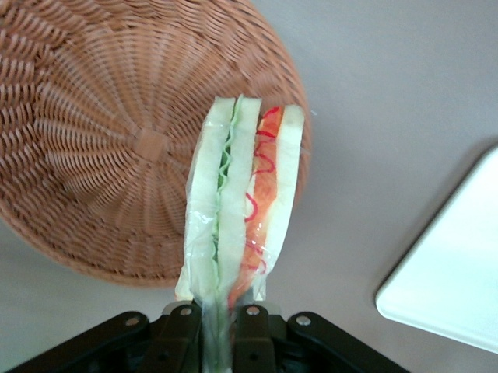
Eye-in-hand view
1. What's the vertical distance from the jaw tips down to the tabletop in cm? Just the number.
17.6
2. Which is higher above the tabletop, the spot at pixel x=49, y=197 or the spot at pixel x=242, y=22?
spot at pixel x=242, y=22
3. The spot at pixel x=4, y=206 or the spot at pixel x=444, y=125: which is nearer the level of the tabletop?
spot at pixel x=444, y=125
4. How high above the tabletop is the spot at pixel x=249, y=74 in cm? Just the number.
1.7
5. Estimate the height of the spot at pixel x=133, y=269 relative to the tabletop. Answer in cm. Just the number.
4.5
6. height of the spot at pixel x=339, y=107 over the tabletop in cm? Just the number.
0.0
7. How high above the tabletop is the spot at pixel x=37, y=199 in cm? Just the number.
3.1
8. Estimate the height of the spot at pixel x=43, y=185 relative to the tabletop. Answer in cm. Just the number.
1.9
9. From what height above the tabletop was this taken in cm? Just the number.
30.3
